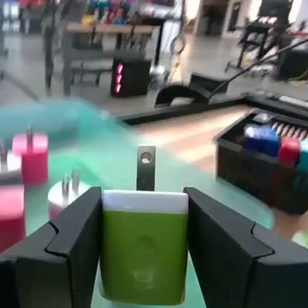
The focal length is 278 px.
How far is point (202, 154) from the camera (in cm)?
38.3
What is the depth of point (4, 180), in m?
0.243
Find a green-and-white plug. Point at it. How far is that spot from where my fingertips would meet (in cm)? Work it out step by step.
Where the fingertips would meet: pixel (140, 205), depth ~ 11.0 cm
Green-and-white plug: pixel (144, 241), depth ~ 8.6 cm
Ahead = object depth - fingertip depth = 8.6 - 11.0 = -2.4 cm
Right of the fingertips ~ -0.1 cm
Down from the fingertips ~ 0.7 cm
Total distance = sqrt(ahead**2 + right**2 + down**2) = sqrt((-2.4)**2 + (-0.1)**2 + 0.7**2) = 2.5 cm
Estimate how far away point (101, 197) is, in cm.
9.5
